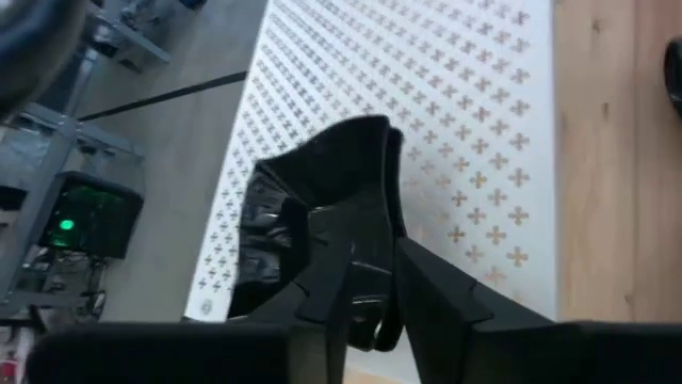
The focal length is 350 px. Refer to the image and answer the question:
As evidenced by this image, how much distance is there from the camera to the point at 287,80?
0.832ft

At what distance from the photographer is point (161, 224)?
229.1 cm

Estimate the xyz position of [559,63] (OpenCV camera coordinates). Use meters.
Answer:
(0.178, -0.108, 0.281)

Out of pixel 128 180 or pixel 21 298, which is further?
pixel 128 180

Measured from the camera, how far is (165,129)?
8.939 ft

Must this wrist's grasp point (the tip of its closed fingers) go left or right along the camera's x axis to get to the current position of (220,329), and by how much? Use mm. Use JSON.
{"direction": "left", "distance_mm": 23}

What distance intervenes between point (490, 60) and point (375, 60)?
70 mm

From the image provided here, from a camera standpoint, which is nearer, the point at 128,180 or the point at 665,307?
the point at 665,307

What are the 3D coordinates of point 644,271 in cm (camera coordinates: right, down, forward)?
(18.6, 4.7, 21.1)

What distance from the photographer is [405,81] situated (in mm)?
189

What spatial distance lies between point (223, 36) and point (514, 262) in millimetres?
3030

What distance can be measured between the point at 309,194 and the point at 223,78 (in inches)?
102.05

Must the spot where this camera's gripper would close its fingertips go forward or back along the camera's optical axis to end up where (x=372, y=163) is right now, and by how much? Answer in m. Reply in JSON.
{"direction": "forward", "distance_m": 0.030}

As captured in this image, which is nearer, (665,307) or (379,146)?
(379,146)

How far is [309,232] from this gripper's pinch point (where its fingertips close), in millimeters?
52

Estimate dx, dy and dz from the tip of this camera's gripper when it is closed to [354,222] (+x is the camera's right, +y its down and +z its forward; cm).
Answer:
(-0.6, -0.8, 3.0)

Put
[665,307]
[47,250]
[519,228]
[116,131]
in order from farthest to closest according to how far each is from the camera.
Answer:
[116,131] > [47,250] > [665,307] > [519,228]

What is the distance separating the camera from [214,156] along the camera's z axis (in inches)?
85.95

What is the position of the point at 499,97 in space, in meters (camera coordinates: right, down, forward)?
(0.070, -0.044, 0.154)

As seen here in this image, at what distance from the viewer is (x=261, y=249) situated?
6.35 inches

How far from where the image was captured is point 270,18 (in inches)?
11.67

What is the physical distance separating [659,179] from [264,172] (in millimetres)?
248

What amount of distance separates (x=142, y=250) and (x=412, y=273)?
104.74 inches

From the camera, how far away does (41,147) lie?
254.1 centimetres

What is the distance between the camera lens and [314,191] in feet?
0.510

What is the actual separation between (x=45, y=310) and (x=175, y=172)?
1.520 m

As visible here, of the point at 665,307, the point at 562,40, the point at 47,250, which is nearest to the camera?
the point at 665,307
